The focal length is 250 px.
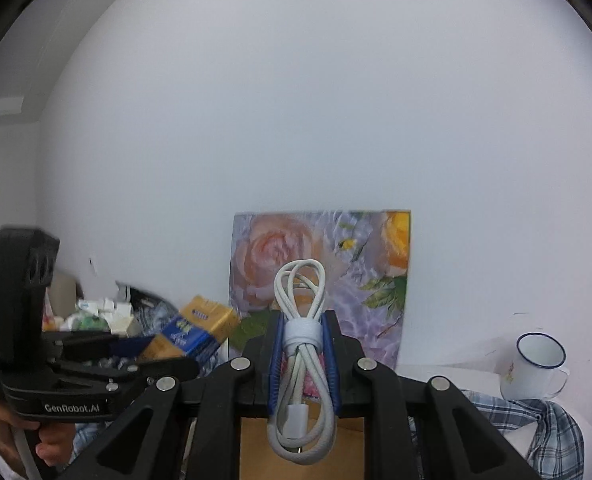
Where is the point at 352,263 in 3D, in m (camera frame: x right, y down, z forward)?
(0.080, 0.033, 0.340)

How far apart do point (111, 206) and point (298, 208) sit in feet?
2.226

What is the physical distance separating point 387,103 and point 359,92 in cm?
5.0

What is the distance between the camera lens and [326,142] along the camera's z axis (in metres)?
0.382

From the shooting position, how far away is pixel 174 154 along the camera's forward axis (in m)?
0.504

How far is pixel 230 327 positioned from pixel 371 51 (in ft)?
1.523

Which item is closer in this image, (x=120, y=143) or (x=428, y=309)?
(x=428, y=309)

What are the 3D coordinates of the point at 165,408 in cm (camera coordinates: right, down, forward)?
(-3.9, 4.9, 5.2)

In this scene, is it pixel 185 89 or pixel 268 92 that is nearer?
pixel 268 92

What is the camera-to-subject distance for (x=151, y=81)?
50.7 centimetres

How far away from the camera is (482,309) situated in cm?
33.0

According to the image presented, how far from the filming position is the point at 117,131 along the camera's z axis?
0.594 m

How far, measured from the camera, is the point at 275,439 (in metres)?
0.071

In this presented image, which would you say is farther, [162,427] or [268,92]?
[268,92]

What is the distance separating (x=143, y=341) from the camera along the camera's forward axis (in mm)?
166

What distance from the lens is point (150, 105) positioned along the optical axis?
0.519 metres

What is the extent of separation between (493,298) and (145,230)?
824mm

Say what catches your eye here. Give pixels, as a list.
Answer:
- coiled white cable (301, 362)
- white enamel mug (537, 366)
